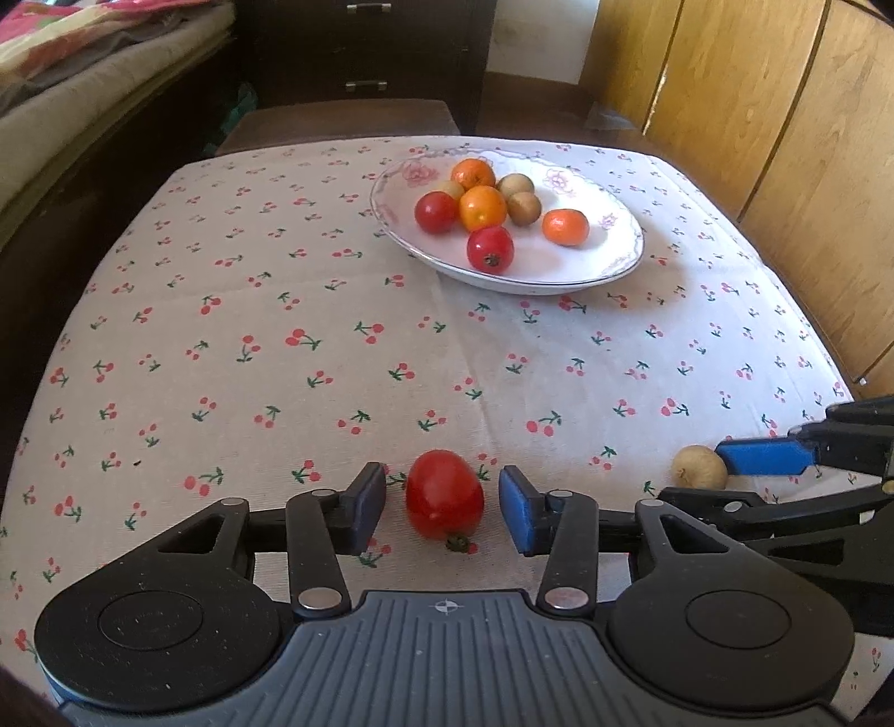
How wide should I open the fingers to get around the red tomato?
1.1 inches

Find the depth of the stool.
Approximately 16.5 inches.

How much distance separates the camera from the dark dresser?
Somewhere near 27.4 inches.

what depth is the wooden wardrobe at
The depth is 20.8 inches.

